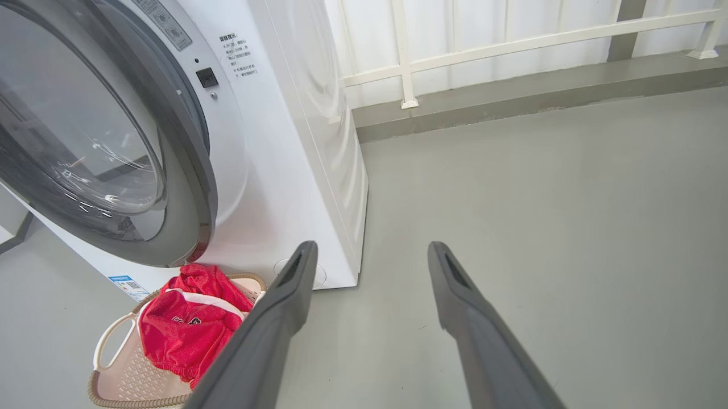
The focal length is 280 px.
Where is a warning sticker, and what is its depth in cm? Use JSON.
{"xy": [239, 61], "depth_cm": 33.3}
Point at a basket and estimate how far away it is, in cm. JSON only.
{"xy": [129, 385], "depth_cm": 46.6}
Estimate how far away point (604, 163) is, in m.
0.730
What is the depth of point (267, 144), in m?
0.397
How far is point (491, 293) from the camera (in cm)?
52.1
